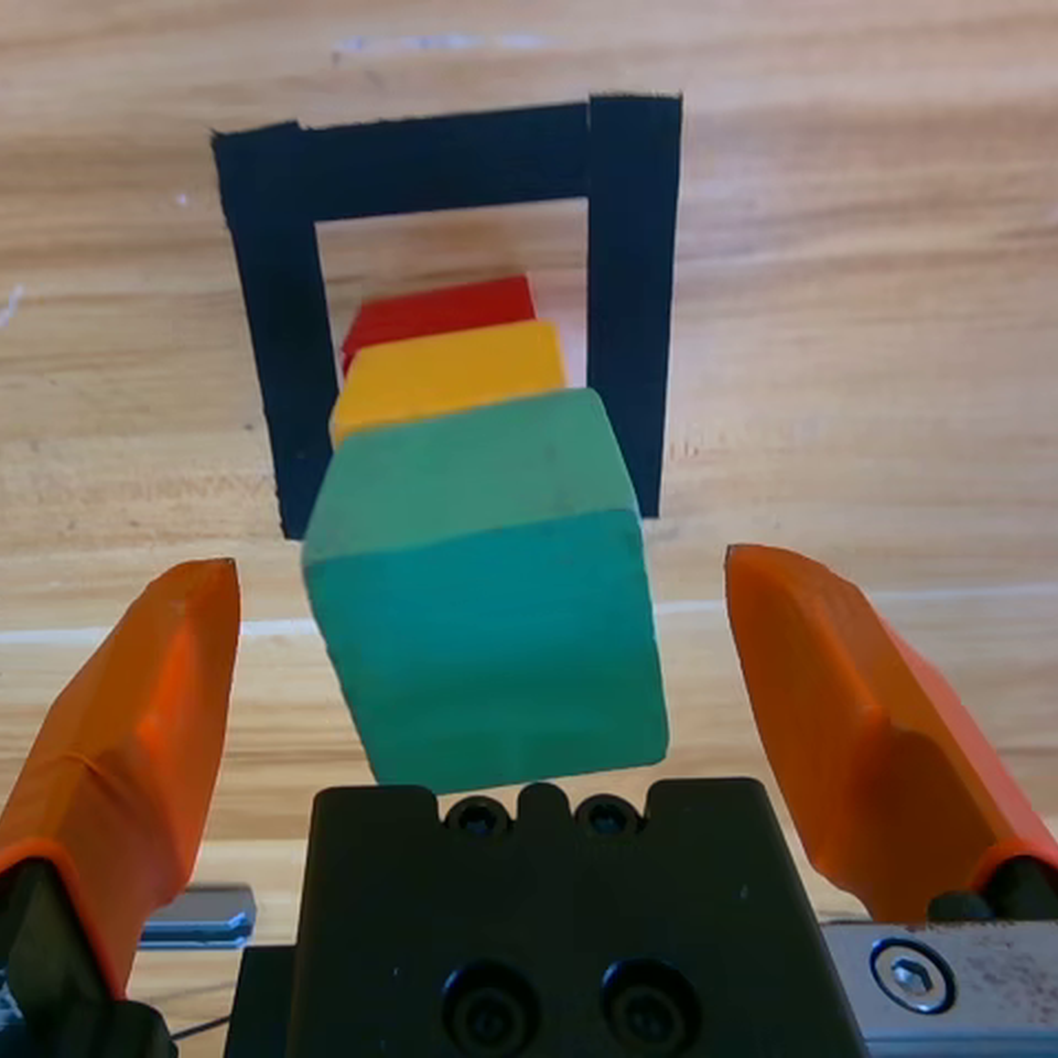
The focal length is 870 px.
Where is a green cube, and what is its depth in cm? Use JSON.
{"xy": [479, 574], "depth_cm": 10.4}
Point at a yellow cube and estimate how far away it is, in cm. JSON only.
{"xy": [415, 380], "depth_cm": 15.1}
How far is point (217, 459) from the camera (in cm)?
22.9
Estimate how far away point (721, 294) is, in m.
0.20
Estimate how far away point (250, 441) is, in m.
0.23
